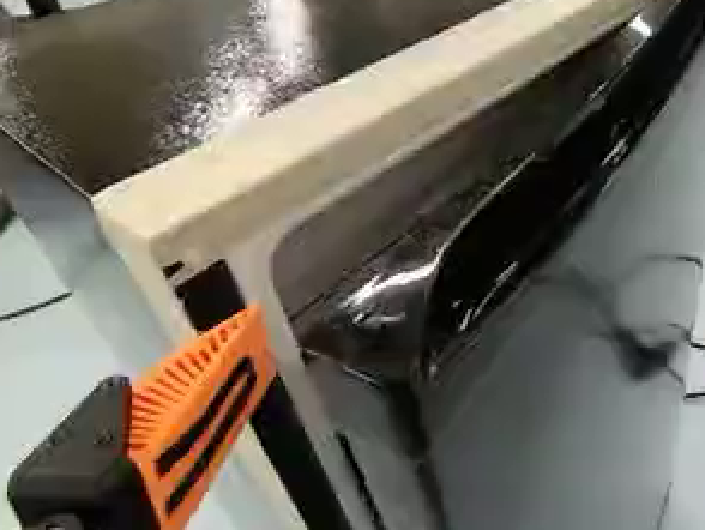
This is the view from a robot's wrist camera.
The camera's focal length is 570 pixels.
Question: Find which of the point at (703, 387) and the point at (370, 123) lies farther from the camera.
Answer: point at (703, 387)

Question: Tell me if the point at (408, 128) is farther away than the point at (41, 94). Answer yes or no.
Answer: no

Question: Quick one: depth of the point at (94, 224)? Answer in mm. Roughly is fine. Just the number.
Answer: 252

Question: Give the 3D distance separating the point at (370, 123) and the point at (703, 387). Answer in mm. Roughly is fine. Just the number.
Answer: 968

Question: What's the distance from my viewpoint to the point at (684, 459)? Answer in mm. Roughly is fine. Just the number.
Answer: 848

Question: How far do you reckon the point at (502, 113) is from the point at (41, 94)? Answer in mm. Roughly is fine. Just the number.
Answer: 249

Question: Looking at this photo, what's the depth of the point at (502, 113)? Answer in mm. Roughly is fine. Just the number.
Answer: 293

